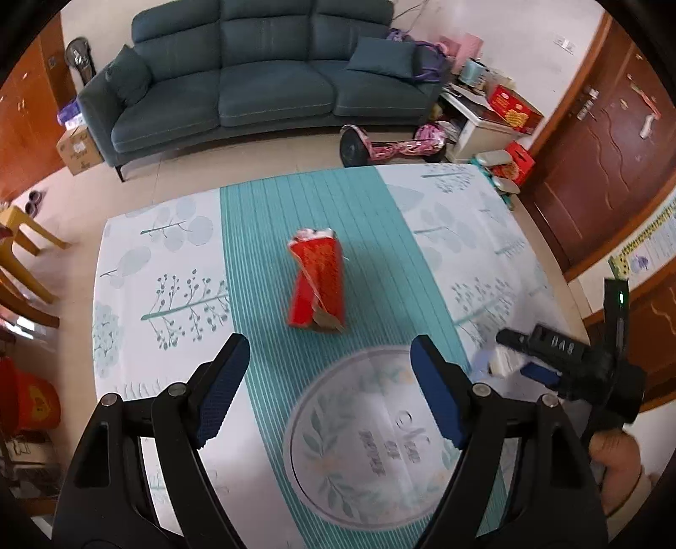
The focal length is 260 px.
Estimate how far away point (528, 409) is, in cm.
6.4
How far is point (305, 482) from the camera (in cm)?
17.4
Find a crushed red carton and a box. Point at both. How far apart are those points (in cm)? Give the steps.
Crushed red carton: pixel (317, 283), depth: about 22.0 cm
Box: pixel (502, 360), depth: about 22.0 cm
Gap in the image plane: about 21.2 cm
Depth gap = 22.0 - 22.0 = 0.0 cm
Total distance = sqrt(gap in the image plane^2 + depth gap^2) = sqrt(21.2^2 + 0.0^2) = 21.2 cm
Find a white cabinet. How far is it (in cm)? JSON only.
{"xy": [482, 126], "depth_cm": 122.6}
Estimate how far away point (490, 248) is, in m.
0.339
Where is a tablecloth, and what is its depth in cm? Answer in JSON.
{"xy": [168, 262], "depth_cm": 25.9}
